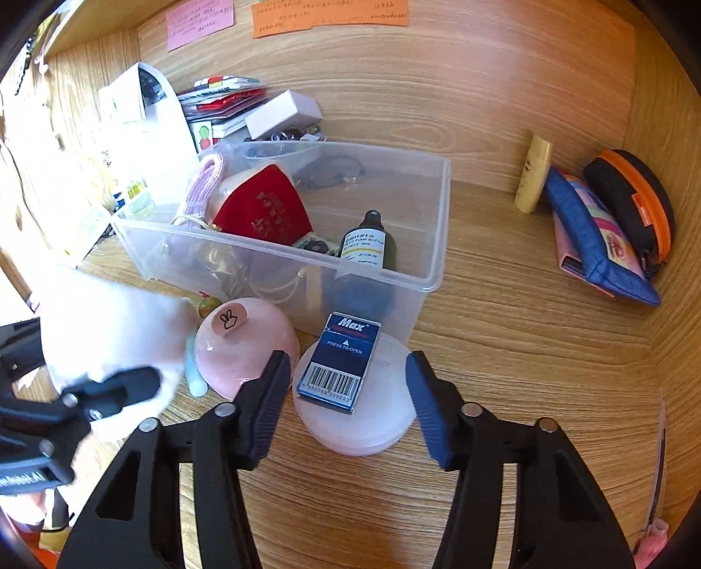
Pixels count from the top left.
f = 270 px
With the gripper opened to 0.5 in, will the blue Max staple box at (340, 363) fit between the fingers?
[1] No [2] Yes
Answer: 1
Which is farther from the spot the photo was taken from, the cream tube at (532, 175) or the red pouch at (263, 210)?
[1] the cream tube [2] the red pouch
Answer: 1
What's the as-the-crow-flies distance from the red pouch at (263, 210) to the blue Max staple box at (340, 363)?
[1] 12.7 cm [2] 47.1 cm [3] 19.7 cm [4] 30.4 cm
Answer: 1
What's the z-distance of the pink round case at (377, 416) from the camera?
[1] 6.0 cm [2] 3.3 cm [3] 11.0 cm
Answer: 3
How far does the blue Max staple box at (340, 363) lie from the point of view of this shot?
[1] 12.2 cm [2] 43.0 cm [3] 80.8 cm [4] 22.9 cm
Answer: 1
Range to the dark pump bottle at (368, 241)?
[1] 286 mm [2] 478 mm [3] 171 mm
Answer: 3
